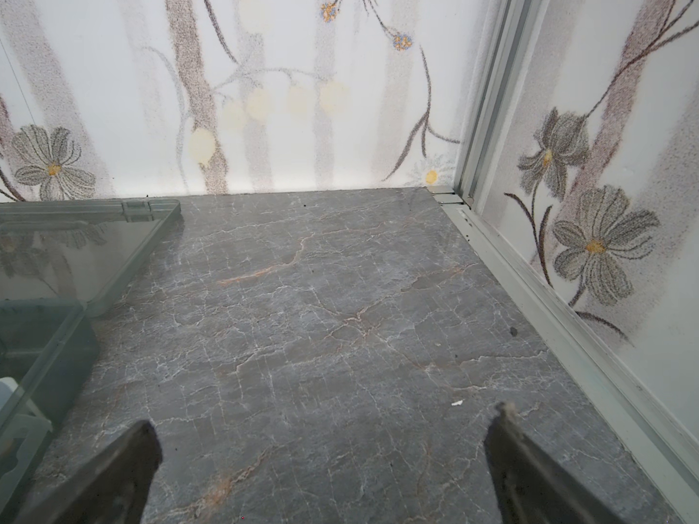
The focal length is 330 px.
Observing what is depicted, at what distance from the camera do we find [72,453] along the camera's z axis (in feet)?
0.599

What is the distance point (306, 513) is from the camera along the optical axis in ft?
0.587

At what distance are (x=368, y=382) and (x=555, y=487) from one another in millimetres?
174

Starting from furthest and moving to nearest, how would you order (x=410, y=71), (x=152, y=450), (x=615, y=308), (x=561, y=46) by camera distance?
(x=410, y=71) > (x=561, y=46) > (x=615, y=308) > (x=152, y=450)

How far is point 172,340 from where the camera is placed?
0.251 meters

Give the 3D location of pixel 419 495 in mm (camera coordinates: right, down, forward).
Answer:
(38, 122, 192)

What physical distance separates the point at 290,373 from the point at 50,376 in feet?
0.477

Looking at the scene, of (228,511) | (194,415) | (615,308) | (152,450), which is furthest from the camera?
(615,308)

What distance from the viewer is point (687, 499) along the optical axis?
0.212m

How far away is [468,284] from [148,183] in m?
0.446

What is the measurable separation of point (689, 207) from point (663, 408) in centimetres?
15.6

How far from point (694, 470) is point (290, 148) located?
1.586 feet

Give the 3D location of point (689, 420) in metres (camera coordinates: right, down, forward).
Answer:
(0.263, 0.116, 0.287)

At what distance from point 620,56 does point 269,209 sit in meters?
0.376

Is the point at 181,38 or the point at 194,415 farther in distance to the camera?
the point at 181,38

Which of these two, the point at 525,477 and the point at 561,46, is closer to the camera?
the point at 525,477

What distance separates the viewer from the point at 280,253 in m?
0.348

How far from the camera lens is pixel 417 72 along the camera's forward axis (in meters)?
0.453

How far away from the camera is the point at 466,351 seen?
27.3 centimetres

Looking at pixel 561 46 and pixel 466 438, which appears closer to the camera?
pixel 466 438

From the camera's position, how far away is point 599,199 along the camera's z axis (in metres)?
0.344

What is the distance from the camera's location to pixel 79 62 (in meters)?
0.364

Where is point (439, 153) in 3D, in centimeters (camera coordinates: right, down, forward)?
(13.6, -15.8, 52.2)
